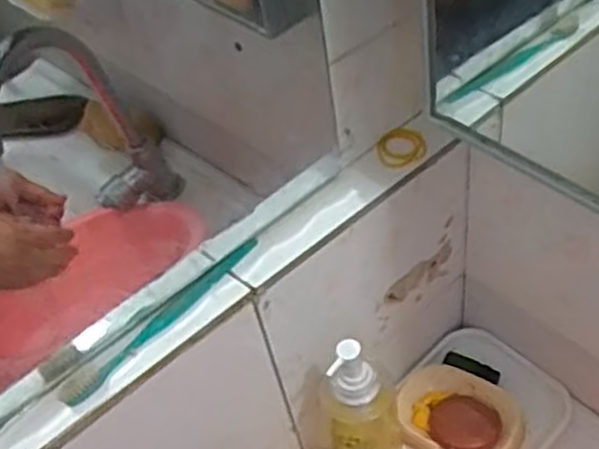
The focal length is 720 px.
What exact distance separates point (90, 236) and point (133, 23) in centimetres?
27.6

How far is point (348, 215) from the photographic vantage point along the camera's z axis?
0.576m

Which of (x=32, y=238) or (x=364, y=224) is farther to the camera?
(x=32, y=238)

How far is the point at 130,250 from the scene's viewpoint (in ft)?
3.360

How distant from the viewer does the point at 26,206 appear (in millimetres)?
848

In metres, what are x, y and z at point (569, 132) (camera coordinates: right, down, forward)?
(0.291, -0.101, 0.757)

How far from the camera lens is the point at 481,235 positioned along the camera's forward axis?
714mm

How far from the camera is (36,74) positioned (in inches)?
45.84

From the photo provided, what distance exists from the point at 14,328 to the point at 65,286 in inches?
3.07

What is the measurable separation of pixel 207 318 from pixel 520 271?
0.318 m

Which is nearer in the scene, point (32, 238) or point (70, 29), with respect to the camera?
point (32, 238)

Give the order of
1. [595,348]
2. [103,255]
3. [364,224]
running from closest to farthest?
[364,224] → [595,348] → [103,255]

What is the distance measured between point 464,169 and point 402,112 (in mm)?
78

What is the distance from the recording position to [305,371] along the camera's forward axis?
63.7cm

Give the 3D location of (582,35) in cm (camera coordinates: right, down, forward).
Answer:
(27.8, -18.7, 69.3)

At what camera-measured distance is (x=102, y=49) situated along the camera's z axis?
961mm

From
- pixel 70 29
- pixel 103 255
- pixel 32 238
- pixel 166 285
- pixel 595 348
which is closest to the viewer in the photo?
pixel 166 285

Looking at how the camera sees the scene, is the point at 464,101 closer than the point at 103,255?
Yes

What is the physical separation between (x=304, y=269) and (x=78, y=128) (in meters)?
0.632

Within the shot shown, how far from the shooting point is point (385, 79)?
603 mm

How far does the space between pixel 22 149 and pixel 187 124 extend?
0.753 ft

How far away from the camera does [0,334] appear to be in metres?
0.960

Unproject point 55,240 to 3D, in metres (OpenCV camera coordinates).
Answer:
(-0.239, 0.018, 0.786)
